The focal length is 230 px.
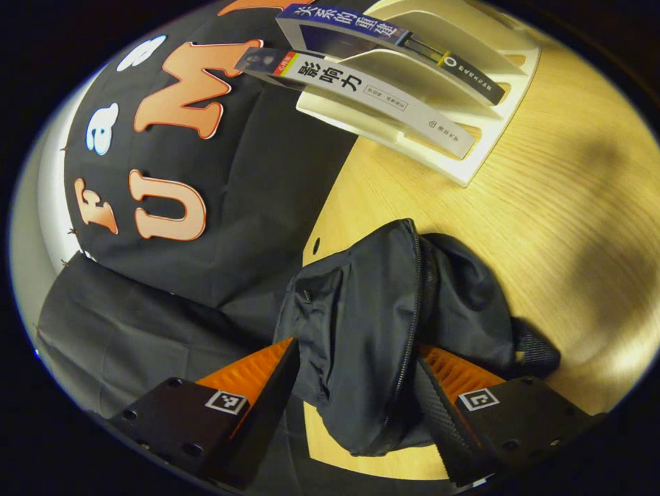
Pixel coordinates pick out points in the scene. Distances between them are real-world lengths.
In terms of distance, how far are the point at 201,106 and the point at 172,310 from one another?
2.840 ft

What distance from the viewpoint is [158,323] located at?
68.3cm

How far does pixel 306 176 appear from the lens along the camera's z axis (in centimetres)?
60.1

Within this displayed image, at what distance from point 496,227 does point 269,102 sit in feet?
1.861

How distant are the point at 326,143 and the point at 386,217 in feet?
1.209

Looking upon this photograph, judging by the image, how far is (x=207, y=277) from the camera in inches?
31.12

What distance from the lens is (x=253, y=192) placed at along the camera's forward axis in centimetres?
60.5

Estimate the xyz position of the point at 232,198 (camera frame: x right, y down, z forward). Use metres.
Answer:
(-0.291, -0.165, 0.609)

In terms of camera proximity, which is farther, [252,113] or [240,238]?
[240,238]

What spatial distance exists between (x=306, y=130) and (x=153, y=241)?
695 mm

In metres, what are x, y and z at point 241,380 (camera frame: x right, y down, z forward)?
(-0.043, 0.071, 0.084)

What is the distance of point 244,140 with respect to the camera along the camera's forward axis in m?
0.498

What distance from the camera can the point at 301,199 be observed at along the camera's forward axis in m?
0.646

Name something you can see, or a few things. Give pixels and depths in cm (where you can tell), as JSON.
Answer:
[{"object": "white bookshelf", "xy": [459, 161], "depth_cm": 17.8}, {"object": "pale-spined book", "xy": [375, 94]}, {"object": "blue-spined book", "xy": [346, 27]}, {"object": "wooden table", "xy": [565, 207]}, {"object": "black schoolbag", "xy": [382, 312]}, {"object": "black cloth wall", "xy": [234, 207], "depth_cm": 62.7}]

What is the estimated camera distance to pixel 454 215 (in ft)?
0.609

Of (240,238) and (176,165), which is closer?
(176,165)

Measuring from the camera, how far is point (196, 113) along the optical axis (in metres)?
0.421

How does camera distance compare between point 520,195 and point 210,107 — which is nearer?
point 520,195
